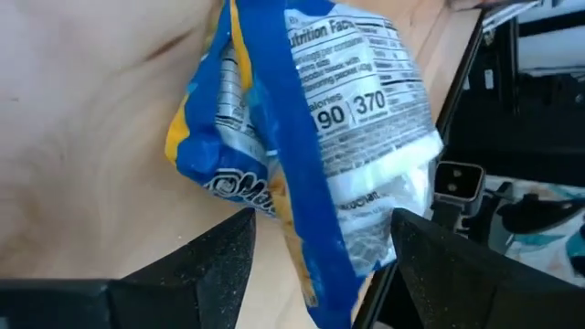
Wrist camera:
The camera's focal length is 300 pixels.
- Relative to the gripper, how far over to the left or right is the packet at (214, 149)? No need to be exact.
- 4 cm left.
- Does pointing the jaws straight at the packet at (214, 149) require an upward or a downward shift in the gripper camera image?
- Up.
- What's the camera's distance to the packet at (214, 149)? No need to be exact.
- 10 cm.
